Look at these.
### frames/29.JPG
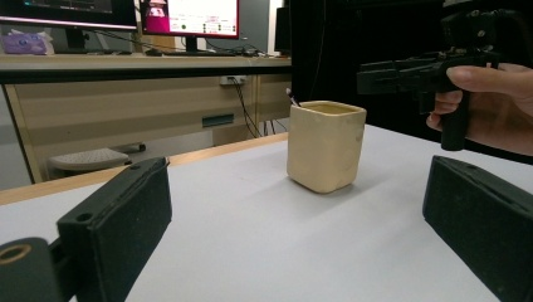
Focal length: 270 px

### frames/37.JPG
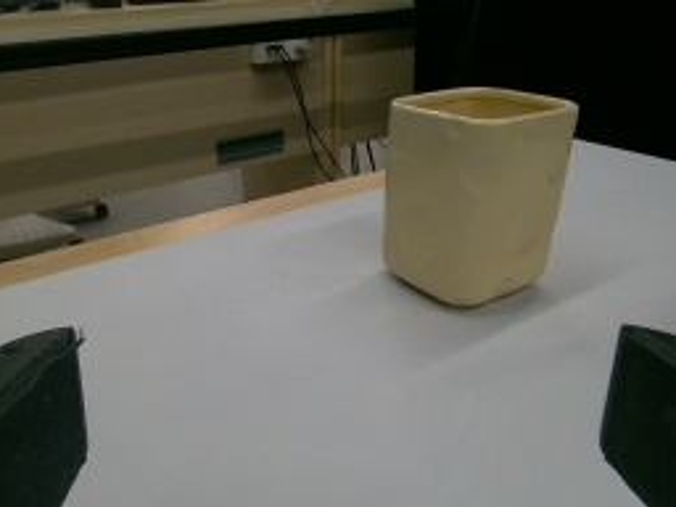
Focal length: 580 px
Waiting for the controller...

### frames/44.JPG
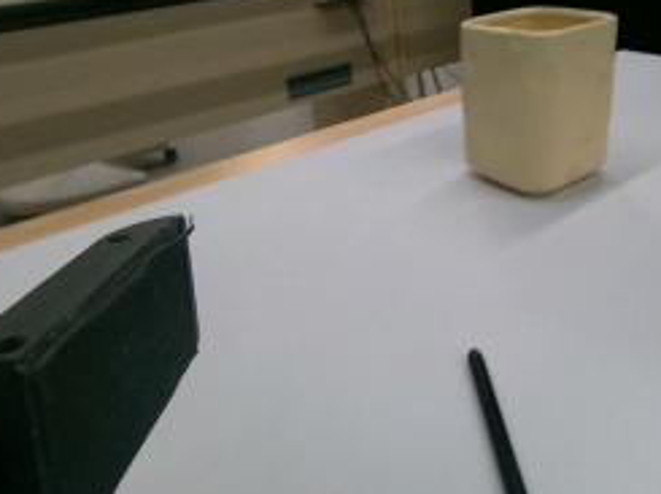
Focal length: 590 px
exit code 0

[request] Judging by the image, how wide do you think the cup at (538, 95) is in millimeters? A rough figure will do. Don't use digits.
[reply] Ninety-eight millimetres
